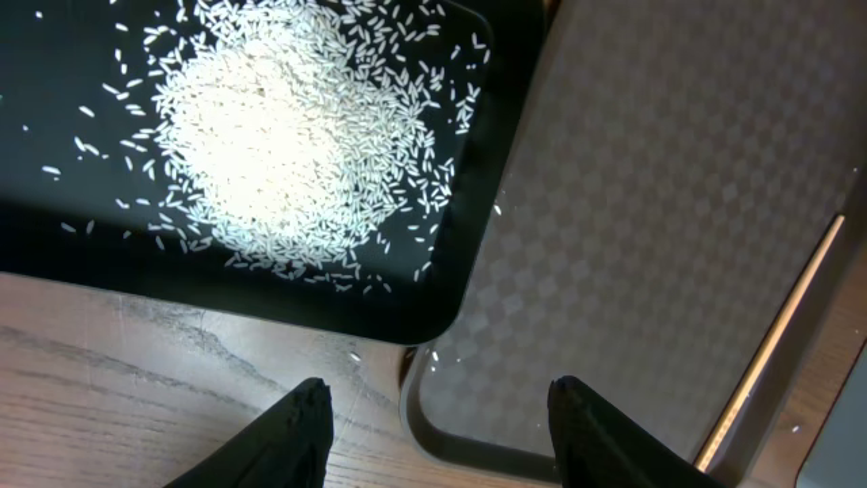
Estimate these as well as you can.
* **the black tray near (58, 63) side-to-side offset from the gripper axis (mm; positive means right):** -165
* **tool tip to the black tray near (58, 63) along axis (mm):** 136
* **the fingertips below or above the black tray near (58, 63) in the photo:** below
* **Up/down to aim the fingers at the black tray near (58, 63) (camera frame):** up
